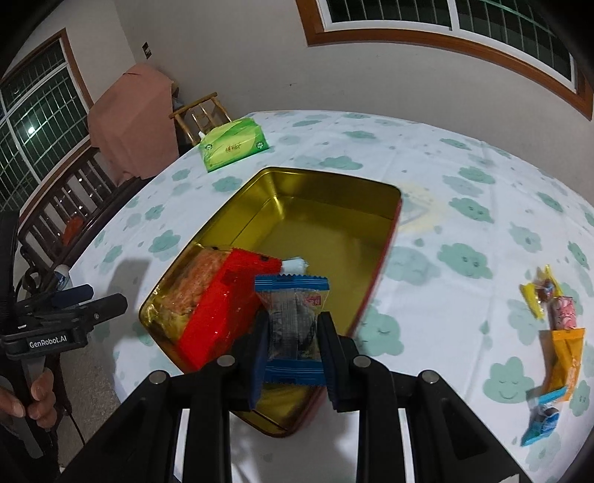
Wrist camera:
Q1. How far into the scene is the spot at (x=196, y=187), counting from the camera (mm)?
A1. about 402 millimeters

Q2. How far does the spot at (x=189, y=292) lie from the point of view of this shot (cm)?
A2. about 18.7 centimeters

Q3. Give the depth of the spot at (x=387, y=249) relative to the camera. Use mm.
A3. about 171 millimeters

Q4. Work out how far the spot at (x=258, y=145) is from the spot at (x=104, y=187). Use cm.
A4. about 251.0 centimeters

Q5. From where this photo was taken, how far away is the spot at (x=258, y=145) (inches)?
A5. about 16.3 inches

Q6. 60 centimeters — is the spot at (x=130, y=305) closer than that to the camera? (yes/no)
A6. yes

